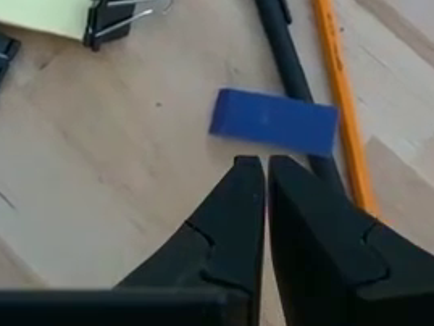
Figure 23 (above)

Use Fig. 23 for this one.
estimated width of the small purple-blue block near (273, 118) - 0.02 m
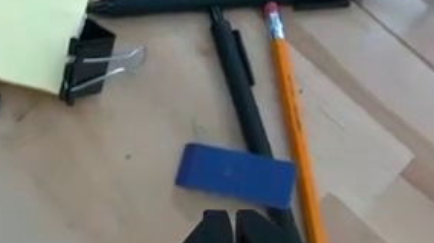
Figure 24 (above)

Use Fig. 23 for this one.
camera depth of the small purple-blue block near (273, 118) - 0.21 m
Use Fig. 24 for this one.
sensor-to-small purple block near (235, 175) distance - 0.22 m
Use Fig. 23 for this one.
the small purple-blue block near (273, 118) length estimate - 0.05 m
